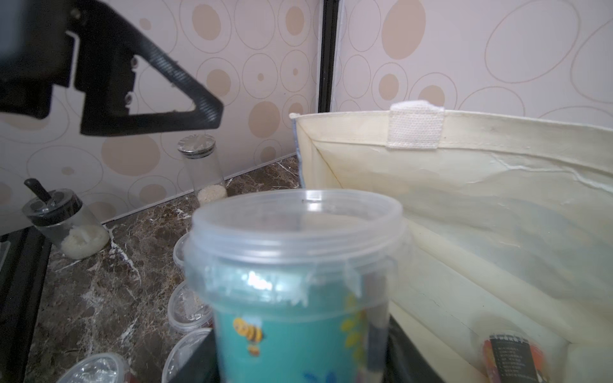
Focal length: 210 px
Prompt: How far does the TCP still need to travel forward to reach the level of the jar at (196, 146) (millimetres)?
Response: Still 328 millimetres.

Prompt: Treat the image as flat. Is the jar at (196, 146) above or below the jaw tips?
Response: The jar at (196, 146) appears above the jaw tips in the image.

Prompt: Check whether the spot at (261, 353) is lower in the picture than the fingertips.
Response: Yes.

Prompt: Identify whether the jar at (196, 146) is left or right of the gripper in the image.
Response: Confirmed: left.

